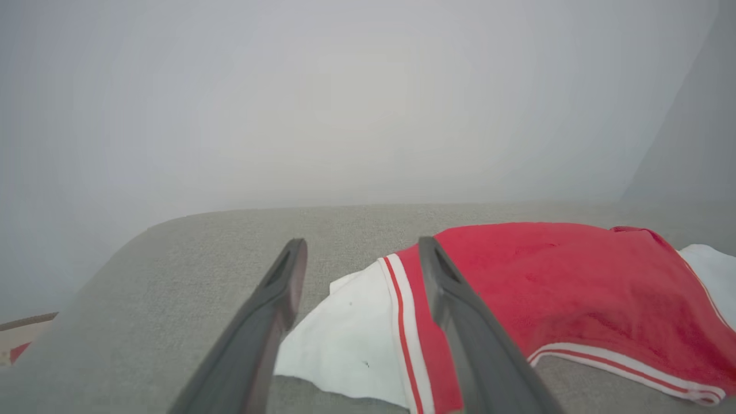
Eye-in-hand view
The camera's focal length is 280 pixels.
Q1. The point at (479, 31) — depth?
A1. 17.9 inches

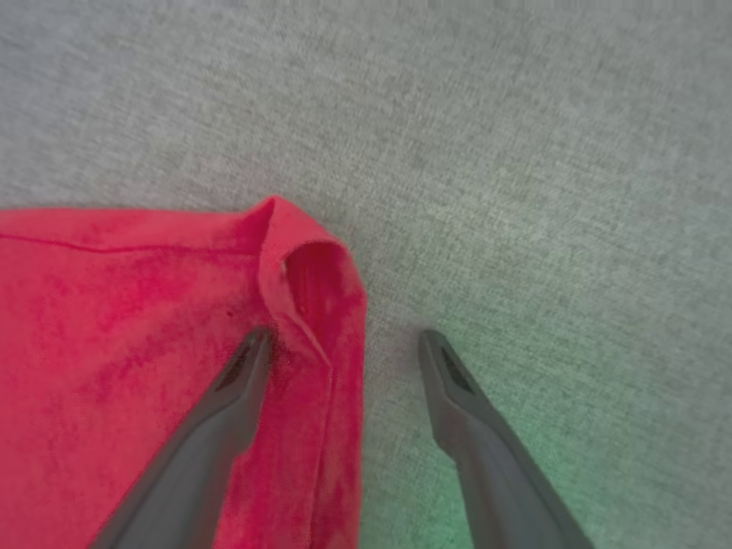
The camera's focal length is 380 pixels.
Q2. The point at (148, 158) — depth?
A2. 3.5 inches

